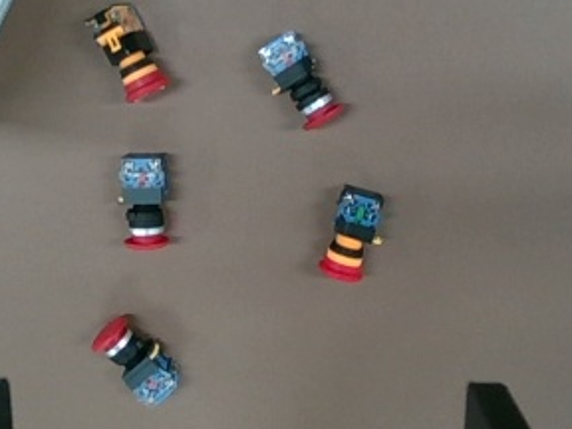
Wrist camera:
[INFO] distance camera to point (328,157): 65.0 centimeters
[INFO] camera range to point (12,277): 68.0 centimeters
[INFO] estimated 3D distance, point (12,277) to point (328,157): 29.5 centimeters
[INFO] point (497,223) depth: 66.4 centimeters
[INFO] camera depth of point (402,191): 65.7 centimeters
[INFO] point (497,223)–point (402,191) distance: 8.7 centimeters
